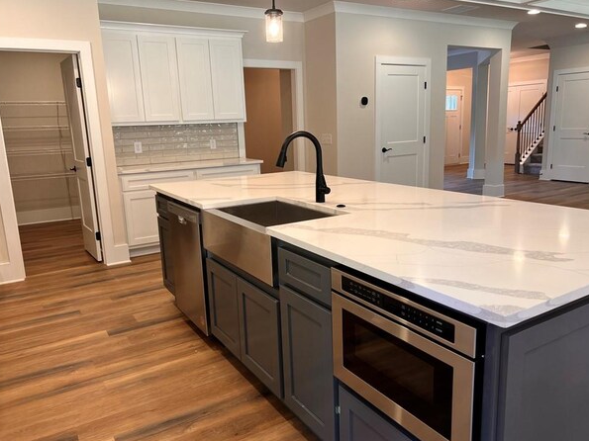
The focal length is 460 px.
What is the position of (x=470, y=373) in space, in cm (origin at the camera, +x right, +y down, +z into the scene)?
(44, 38, 113)

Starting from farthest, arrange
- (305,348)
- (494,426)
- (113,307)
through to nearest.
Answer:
(113,307), (305,348), (494,426)

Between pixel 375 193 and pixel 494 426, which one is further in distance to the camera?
pixel 375 193

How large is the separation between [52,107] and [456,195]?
6210 millimetres

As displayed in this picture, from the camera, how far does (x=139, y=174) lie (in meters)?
4.71

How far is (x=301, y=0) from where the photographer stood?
5221mm

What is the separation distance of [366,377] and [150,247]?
13.0 feet

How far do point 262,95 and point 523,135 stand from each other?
6653 mm

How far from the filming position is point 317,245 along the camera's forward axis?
166 centimetres

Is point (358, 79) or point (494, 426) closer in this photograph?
point (494, 426)

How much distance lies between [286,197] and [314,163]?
364 cm

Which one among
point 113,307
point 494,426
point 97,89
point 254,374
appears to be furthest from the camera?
point 97,89

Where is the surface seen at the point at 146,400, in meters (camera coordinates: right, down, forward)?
(-0.77, 0.94, 2.39)

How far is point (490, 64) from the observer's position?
7.10 m

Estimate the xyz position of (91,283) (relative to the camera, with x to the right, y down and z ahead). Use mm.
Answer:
(-1835, 569, 4176)

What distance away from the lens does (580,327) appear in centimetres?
128

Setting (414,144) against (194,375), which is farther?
(414,144)

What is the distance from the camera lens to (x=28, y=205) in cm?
672

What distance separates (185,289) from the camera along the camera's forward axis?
10.2 ft

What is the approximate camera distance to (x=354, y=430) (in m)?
1.64

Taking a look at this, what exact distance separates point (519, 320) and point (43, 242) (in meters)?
5.83

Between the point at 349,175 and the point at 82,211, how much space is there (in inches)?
126

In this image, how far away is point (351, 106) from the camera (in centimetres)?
573
